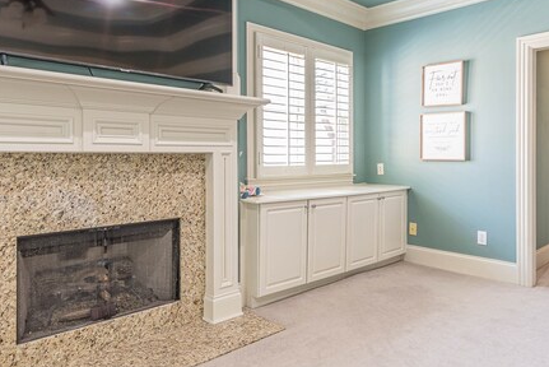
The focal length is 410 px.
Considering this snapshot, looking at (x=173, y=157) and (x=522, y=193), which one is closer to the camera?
(x=173, y=157)

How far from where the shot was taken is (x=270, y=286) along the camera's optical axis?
3.22 m

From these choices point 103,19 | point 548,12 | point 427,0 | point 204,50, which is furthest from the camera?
point 427,0

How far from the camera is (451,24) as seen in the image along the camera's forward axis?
155 inches

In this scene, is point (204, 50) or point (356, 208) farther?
point (356, 208)

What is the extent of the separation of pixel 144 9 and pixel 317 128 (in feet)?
6.92

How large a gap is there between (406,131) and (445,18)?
119 cm

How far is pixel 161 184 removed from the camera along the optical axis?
8.92ft

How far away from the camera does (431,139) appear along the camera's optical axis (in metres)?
4.13

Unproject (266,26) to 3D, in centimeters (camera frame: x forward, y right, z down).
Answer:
(360, -6, -139)

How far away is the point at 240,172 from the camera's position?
11.3 ft

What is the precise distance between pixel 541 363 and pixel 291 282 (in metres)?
1.74

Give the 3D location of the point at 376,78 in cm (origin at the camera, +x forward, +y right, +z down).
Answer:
(456, 116, -119)

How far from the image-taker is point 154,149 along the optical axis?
252 centimetres

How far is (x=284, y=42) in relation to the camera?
12.2 feet

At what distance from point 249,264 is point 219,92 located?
1308 millimetres

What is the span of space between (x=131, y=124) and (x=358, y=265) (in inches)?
96.6

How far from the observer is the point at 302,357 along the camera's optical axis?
7.95ft

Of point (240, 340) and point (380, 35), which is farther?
point (380, 35)

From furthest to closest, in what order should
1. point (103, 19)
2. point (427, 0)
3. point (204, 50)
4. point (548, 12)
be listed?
point (427, 0) > point (548, 12) > point (204, 50) > point (103, 19)

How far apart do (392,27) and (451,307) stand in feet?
9.62

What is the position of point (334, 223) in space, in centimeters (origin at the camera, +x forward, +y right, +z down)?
(363, 53, 35)

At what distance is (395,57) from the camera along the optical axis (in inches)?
173
